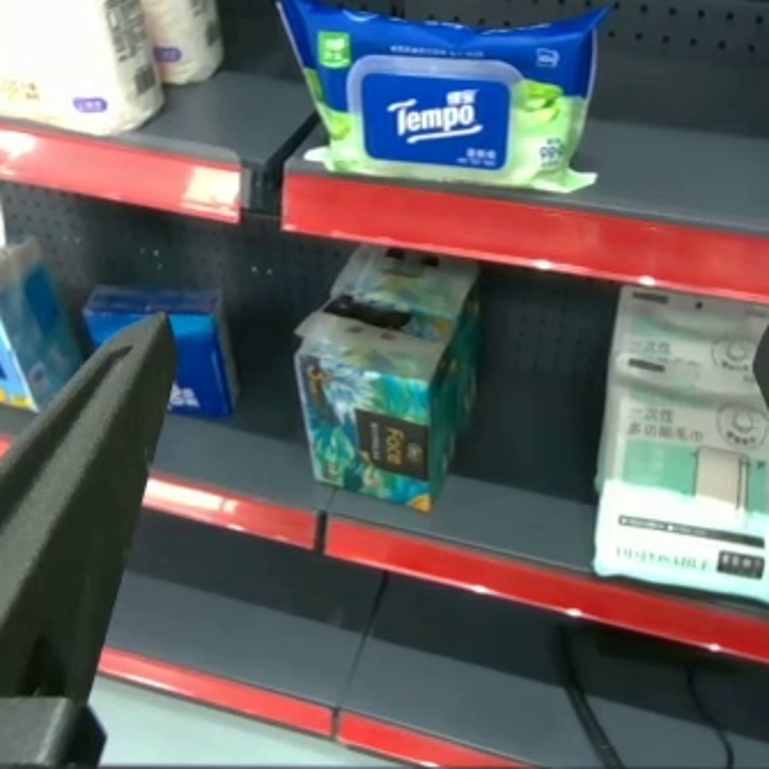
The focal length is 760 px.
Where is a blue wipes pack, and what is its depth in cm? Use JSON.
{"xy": [453, 102], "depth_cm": 47.4}
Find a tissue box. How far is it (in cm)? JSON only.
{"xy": [203, 393], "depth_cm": 84.9}
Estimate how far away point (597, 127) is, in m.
0.587
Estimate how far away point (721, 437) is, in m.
0.756
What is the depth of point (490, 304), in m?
0.910
